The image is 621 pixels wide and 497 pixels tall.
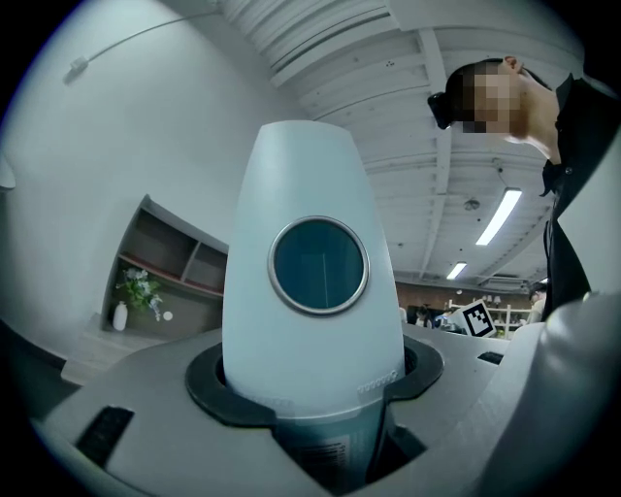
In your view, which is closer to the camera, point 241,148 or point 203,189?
point 203,189

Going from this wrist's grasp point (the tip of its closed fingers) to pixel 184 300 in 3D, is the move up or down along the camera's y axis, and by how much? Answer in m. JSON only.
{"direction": "down", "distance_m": 0.245}

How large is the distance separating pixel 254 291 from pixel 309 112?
6.449 ft

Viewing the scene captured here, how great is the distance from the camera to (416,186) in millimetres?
1704

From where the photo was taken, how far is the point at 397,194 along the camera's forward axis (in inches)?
77.87

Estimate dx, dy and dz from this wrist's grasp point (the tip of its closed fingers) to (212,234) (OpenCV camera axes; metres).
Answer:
(-0.604, -0.128, 0.646)

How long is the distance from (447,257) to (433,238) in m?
1.43

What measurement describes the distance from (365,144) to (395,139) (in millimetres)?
346

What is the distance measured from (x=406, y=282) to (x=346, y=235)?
5.30 metres

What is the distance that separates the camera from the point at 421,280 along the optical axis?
156.46 inches

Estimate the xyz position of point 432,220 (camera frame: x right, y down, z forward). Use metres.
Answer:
(1.993, -0.446, 2.060)

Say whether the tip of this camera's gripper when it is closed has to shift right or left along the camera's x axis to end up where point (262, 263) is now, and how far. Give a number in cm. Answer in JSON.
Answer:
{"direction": "left", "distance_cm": 3.4}

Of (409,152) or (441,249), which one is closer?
(409,152)

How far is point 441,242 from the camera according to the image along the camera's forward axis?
8.318ft

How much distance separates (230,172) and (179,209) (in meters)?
0.39

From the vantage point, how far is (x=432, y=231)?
7.106ft

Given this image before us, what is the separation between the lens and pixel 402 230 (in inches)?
107.16

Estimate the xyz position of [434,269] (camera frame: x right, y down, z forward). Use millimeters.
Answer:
(3587, 662, 3635)

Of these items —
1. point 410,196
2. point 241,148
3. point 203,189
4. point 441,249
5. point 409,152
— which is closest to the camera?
point 203,189

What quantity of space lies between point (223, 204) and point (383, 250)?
97.1cm

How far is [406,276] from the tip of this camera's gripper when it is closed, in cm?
514.4

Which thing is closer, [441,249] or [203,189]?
[203,189]

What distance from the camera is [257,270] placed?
70 millimetres

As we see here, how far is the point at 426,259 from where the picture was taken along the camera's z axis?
10.184ft

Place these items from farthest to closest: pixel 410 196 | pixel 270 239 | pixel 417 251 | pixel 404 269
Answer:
pixel 404 269 → pixel 417 251 → pixel 410 196 → pixel 270 239

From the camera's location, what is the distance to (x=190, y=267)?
0.67 metres

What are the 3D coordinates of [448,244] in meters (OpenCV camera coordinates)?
(2.867, -0.066, 2.471)
